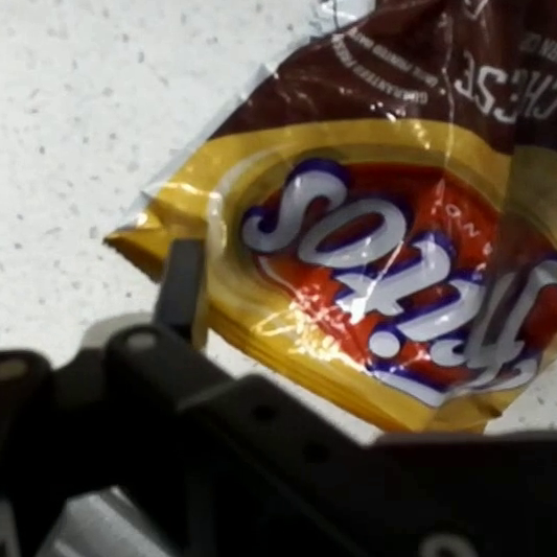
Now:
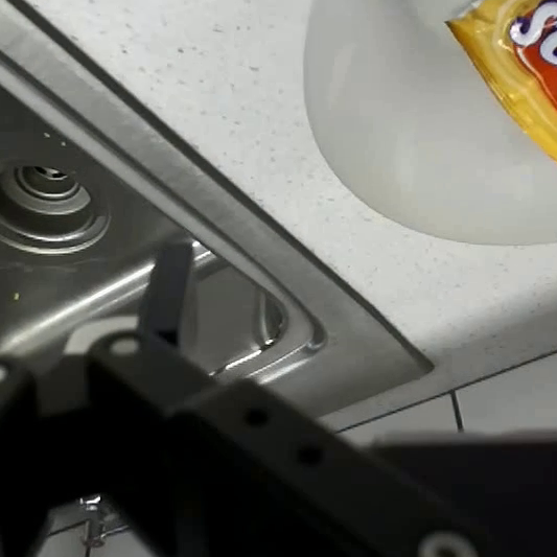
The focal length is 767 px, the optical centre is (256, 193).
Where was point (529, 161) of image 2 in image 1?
out of view
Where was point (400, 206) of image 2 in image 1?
out of view
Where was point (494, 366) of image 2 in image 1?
out of view
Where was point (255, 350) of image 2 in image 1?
out of view
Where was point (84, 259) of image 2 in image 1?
out of view
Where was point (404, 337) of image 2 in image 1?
out of view
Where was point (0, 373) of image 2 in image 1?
on the gripper
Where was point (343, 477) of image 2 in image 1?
on the gripper
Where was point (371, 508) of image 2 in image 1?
on the gripper
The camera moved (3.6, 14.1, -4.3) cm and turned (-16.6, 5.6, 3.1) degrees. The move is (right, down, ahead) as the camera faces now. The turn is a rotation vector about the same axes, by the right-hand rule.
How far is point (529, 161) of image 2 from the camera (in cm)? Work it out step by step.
Same point in image 1: out of view, so can't triangulate
Depth ≈ 40.1 cm
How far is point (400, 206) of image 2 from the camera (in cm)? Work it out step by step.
Same point in image 1: out of view, so can't triangulate
Depth ≈ 41.8 cm
